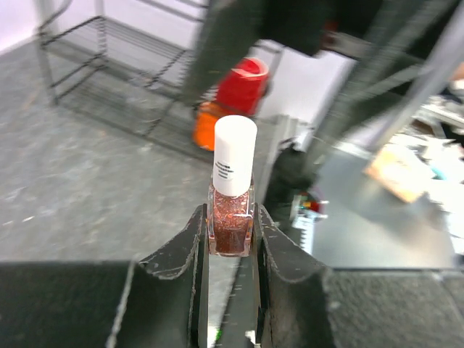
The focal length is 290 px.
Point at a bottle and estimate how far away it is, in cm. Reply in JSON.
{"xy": [230, 195], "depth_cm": 11.9}
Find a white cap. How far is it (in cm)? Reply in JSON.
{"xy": [235, 132], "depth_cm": 10.2}
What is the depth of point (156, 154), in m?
0.62
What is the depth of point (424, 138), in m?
0.90
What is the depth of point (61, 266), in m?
0.03
